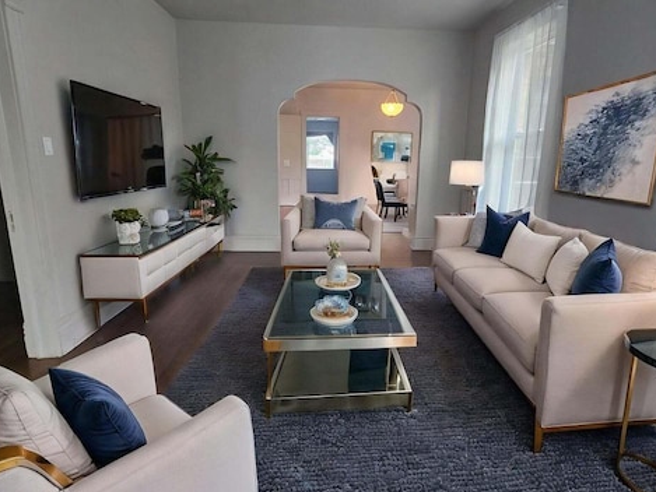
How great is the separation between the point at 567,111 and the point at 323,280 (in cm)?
244

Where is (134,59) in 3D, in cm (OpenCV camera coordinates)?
(-191, -187, 389)

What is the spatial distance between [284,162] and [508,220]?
6.42 metres

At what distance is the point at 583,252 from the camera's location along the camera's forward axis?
88.5 inches

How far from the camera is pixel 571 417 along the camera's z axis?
1.74 metres

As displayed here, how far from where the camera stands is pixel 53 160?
2784mm

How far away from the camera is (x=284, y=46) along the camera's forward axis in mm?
4925

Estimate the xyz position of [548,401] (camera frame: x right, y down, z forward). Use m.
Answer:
(1.01, 0.71, 1.71)

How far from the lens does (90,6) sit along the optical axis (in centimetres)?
317

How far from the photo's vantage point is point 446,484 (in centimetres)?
163

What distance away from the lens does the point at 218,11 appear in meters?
4.54

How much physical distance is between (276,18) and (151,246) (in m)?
3.23

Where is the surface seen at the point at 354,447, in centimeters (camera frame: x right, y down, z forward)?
(13, 96, 184)

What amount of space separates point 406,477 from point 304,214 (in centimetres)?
325

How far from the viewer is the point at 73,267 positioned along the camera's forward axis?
299cm

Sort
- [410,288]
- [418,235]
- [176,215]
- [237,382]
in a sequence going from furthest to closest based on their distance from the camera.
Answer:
[418,235], [176,215], [410,288], [237,382]

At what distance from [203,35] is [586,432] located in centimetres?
554

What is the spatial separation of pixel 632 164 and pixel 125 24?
14.6ft

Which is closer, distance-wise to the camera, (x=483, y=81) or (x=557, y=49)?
(x=557, y=49)

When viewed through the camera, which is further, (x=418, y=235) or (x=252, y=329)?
(x=418, y=235)

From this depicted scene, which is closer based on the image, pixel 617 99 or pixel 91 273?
pixel 617 99

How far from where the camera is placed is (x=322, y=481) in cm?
166

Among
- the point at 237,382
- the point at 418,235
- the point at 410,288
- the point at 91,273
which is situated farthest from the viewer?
the point at 418,235
